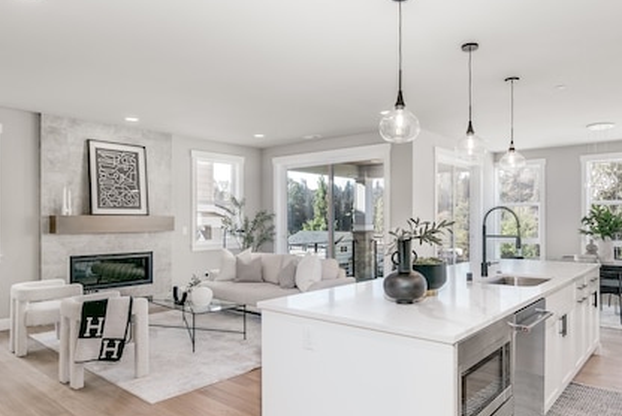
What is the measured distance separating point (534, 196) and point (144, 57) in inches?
281

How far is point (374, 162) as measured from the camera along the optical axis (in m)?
6.97

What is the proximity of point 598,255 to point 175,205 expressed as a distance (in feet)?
20.5

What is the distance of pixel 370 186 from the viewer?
712cm

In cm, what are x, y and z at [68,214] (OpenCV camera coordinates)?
(-302, 9, 599)

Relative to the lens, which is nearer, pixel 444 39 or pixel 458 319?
pixel 458 319

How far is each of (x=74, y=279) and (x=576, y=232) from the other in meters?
7.84

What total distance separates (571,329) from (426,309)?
1801 mm

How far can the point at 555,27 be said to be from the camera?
9.79ft

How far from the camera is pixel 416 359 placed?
1803 millimetres

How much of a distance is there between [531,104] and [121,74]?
421cm

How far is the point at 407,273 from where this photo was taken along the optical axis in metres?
2.28

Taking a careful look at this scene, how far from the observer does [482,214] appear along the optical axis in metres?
8.39

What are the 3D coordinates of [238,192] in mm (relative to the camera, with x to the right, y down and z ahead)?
(-1247, -271, 8173)

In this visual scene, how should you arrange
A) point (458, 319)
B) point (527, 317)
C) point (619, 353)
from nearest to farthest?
point (458, 319)
point (527, 317)
point (619, 353)

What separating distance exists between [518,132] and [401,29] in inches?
166

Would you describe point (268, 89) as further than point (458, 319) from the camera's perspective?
Yes

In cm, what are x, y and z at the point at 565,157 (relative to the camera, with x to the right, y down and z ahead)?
(453, -89, 776)

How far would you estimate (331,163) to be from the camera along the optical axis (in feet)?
24.5

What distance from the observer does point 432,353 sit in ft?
5.75

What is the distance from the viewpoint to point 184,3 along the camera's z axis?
9.42ft

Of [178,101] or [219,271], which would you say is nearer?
[178,101]

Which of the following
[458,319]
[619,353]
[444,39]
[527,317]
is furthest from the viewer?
[619,353]
